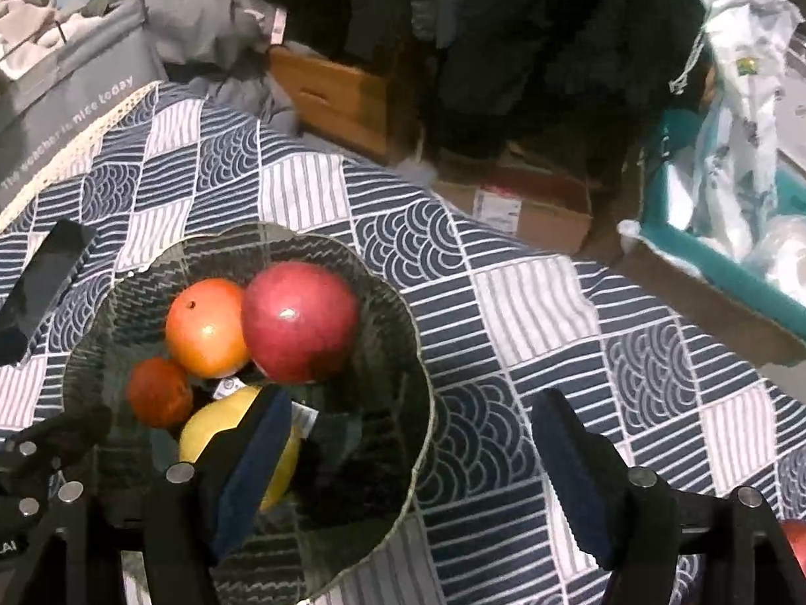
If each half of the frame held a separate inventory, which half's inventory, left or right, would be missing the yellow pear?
Right
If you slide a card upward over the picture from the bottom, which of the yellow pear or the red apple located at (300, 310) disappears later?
The red apple
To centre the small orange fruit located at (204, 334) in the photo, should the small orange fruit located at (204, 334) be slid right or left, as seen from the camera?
Right
